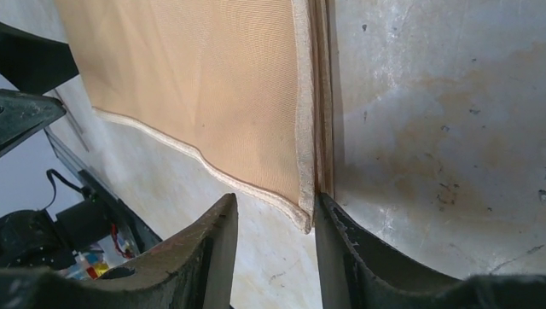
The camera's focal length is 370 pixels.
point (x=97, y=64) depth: 27.7 centimetres.
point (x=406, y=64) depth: 10.2 centimetres.
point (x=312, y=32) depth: 12.0 centimetres.
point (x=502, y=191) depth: 9.7 centimetres.
